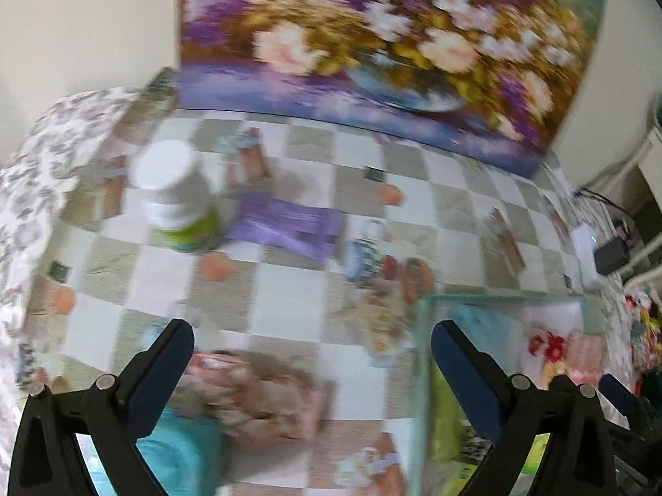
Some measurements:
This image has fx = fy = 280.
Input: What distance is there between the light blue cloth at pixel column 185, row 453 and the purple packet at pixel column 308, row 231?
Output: around 201 millimeters
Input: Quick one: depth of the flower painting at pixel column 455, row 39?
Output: around 250 millimeters
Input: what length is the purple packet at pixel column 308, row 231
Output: around 98 millimeters
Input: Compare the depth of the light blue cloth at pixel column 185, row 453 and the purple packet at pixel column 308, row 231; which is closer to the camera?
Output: the light blue cloth
